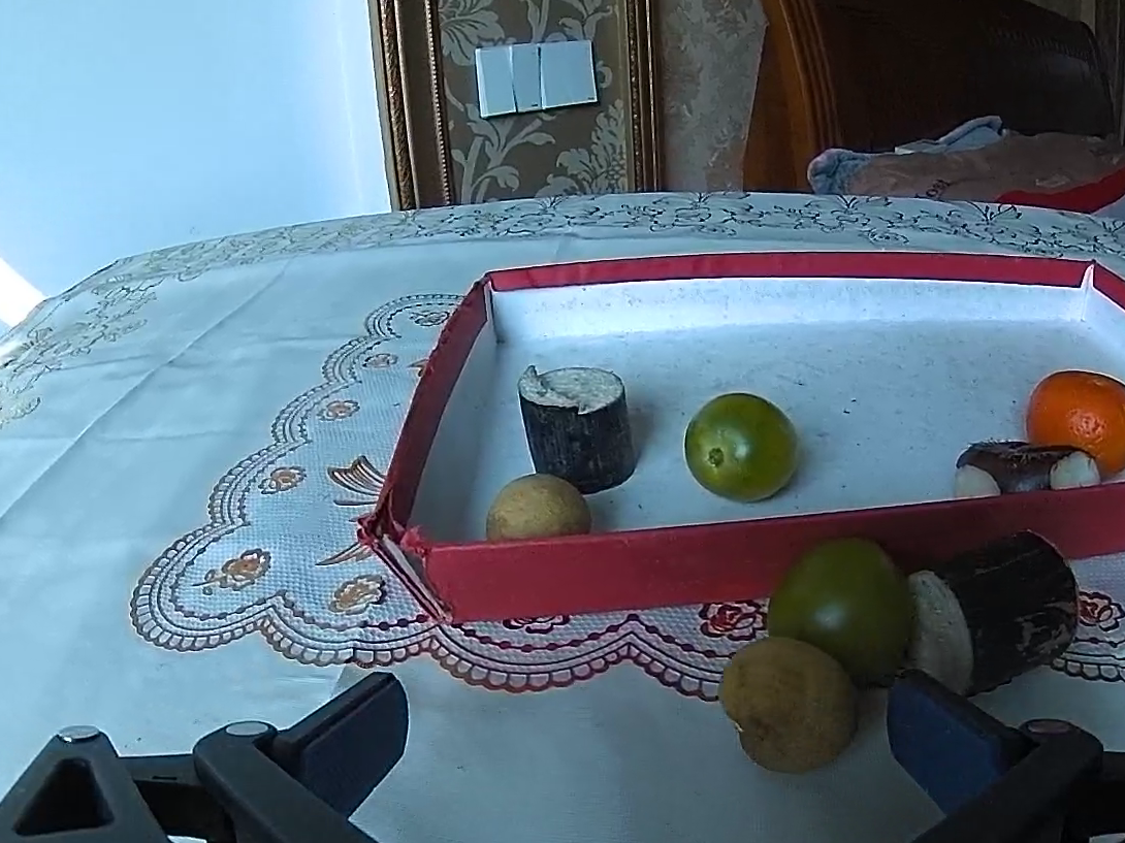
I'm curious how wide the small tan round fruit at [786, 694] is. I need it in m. About 0.025 m.
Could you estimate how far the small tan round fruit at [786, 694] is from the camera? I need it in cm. I'd estimate 15.1 cm.
